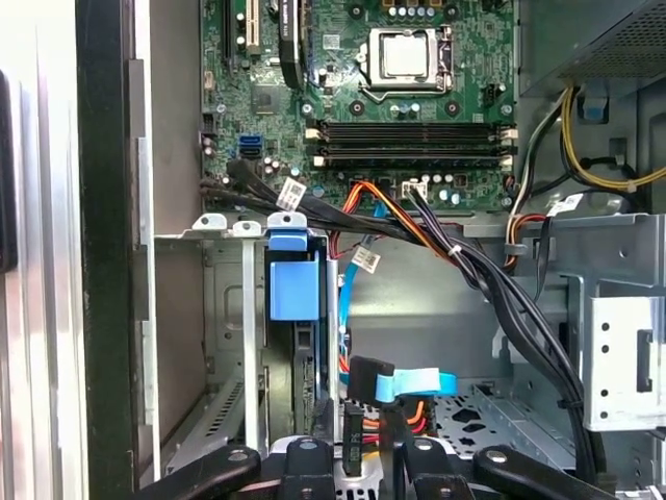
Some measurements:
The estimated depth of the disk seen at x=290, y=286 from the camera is 183 millimeters.
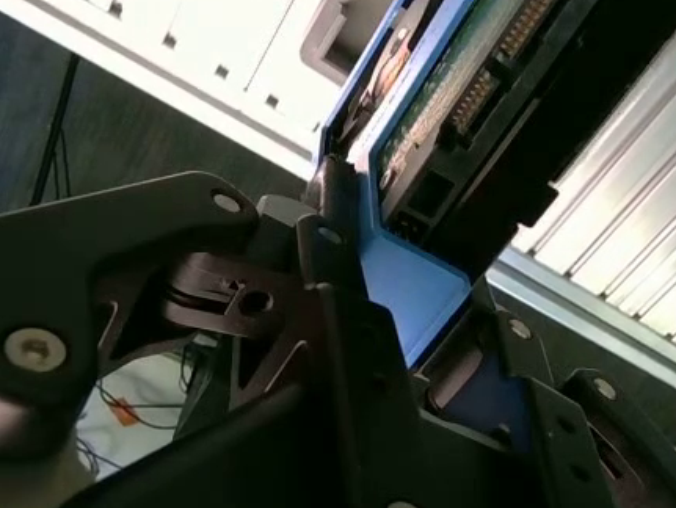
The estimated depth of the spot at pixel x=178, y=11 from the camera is 422 millimeters.
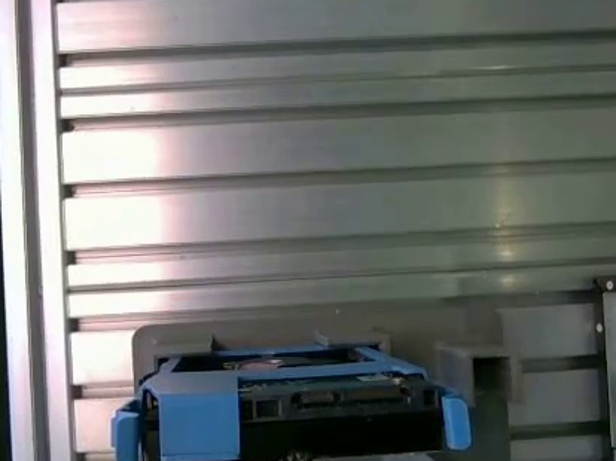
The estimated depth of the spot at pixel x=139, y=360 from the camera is 326 millimeters.
